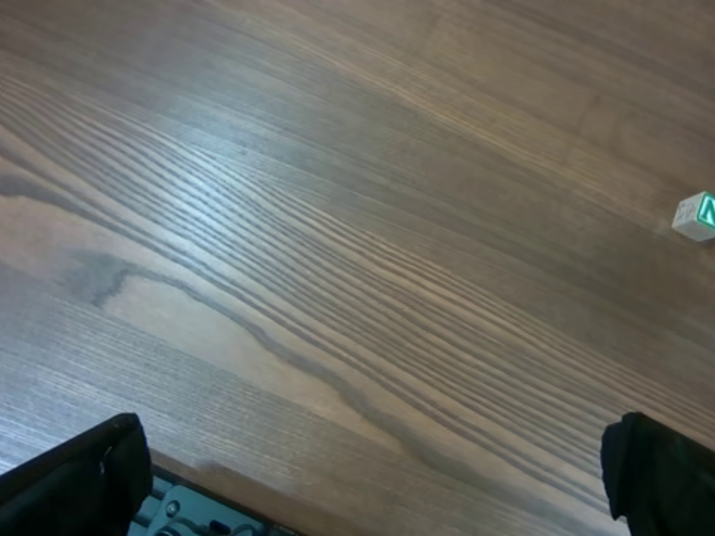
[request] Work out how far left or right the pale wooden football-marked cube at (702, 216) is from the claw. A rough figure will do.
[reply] 11in to the right
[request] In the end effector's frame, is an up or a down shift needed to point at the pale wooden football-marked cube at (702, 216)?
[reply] down
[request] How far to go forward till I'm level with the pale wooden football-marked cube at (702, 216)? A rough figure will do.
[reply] approximately 12in
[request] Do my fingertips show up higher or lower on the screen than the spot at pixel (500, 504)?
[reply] higher
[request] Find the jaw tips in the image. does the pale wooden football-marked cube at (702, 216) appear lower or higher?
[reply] higher
